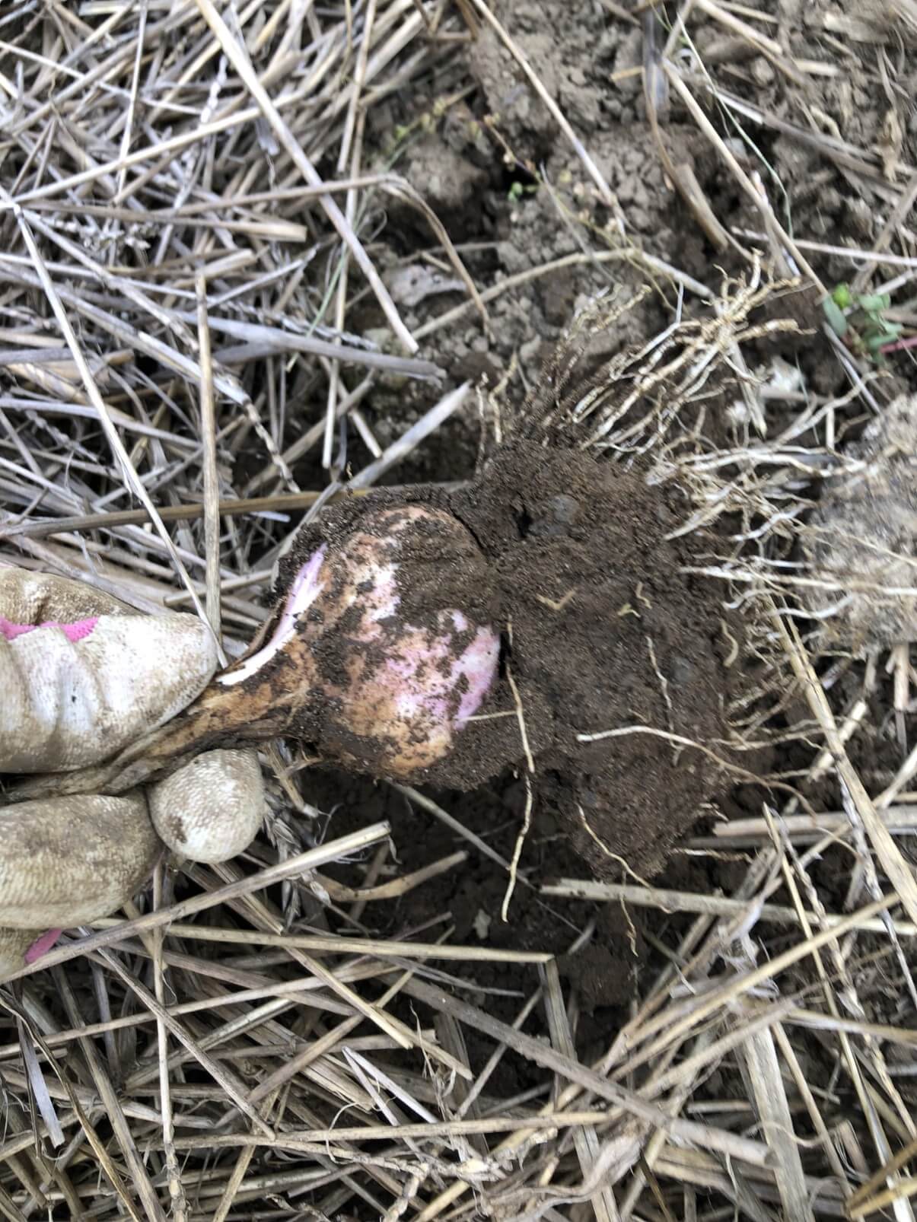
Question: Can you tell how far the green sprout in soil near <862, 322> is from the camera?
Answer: It's about 23.6 cm away.

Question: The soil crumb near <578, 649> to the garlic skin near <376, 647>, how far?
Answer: Best guess: 3.8 cm.

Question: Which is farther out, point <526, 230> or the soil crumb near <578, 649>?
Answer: It would be point <526, 230>.

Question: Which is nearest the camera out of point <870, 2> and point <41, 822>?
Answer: I'd say point <41, 822>.

